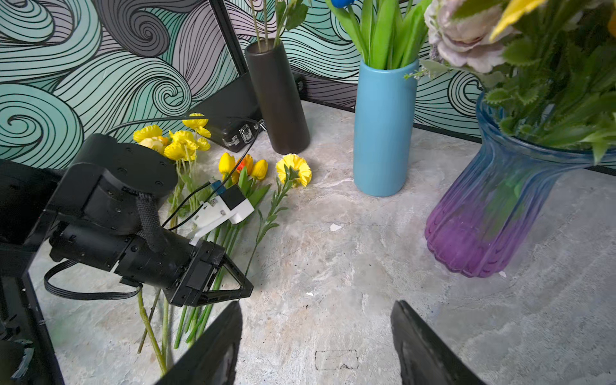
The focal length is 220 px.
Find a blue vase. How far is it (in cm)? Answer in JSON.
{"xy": [386, 92], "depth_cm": 27.5}
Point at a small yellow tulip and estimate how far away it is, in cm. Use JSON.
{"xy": [260, 170], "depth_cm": 47.6}
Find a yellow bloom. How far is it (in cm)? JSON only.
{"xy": [150, 131], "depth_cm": 51.7}
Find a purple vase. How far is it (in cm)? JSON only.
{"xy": [484, 214], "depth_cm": 23.4}
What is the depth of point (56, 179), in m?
0.19
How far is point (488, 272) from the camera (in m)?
0.28
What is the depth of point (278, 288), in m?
0.34
